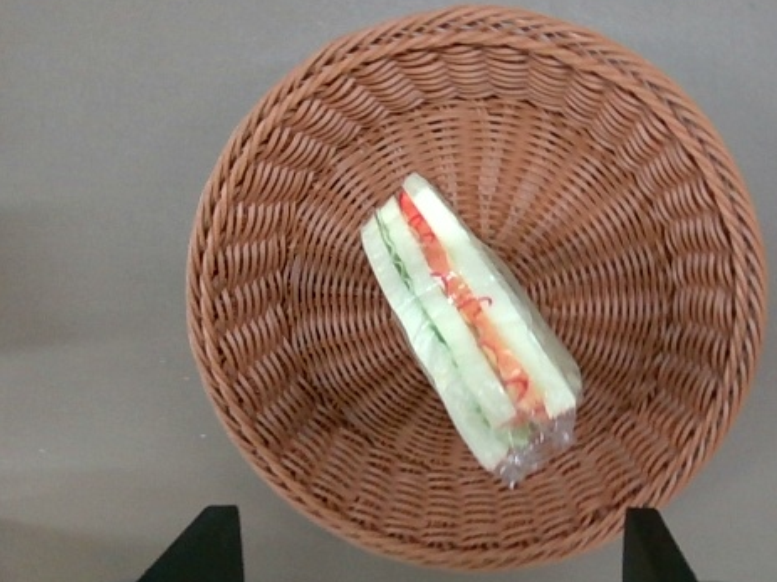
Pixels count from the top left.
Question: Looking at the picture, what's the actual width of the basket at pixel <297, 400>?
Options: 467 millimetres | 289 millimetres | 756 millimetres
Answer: 289 millimetres

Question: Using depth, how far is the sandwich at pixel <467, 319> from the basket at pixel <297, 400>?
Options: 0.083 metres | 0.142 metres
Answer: 0.142 metres

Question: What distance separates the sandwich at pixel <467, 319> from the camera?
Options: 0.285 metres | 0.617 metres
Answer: 0.285 metres

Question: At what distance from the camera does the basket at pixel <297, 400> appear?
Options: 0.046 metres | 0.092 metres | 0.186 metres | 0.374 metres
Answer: 0.374 metres

